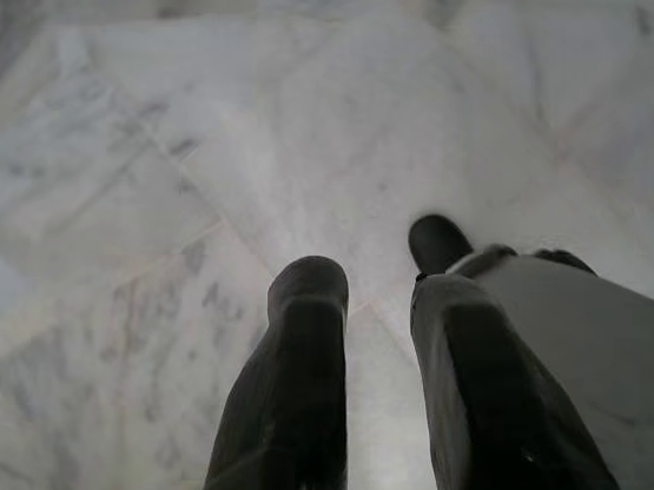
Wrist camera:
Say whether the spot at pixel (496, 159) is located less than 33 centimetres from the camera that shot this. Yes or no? no
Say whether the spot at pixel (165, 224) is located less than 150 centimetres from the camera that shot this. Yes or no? yes
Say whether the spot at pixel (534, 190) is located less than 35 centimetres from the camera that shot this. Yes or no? no
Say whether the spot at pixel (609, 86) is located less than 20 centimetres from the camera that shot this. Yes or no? no
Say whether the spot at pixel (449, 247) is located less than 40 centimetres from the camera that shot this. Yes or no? no
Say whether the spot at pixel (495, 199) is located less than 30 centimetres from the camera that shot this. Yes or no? no
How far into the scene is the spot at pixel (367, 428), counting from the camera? I'd estimate 63.8 centimetres.
